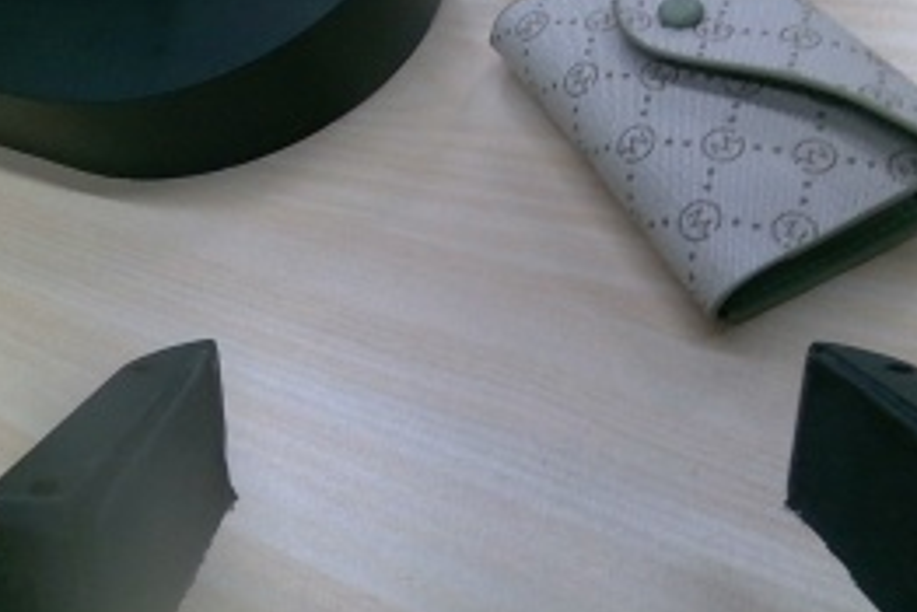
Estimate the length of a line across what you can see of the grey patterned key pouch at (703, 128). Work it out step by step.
Actual size ~ 6.0 cm
Edges: (618, 197), (833, 23)
Apparent size = sqrt((833 - 618)**2 + (197 - 23)**2) = 277 px
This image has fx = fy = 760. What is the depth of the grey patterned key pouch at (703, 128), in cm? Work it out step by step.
Depth = focal length * actual size / apparent size = 760 * 6.0 / 277 = 16.5 cm
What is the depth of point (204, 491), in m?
0.09
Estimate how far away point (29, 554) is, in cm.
6.4
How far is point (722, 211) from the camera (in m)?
0.15
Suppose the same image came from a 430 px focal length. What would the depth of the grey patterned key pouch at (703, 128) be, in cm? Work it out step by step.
Depth = focal length * actual size / apparent size = 430 * 6.0 / 277 = 9.3 cm
